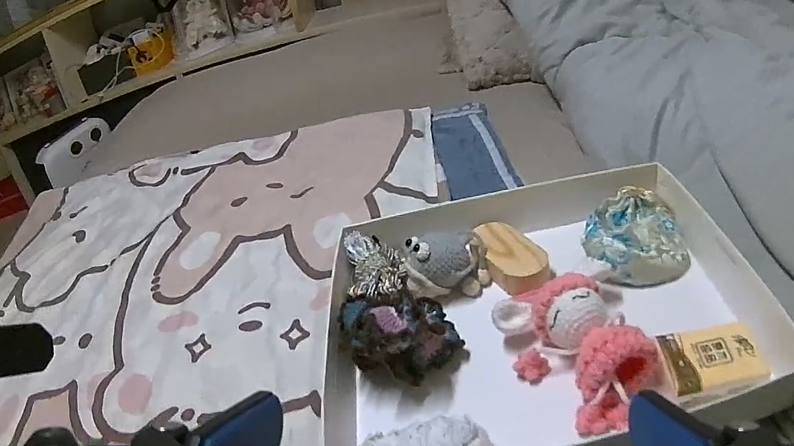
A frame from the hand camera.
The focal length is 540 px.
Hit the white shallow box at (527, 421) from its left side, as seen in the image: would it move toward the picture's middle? no
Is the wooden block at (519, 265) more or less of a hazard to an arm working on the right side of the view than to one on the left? more
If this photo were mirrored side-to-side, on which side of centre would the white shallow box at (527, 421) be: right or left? left
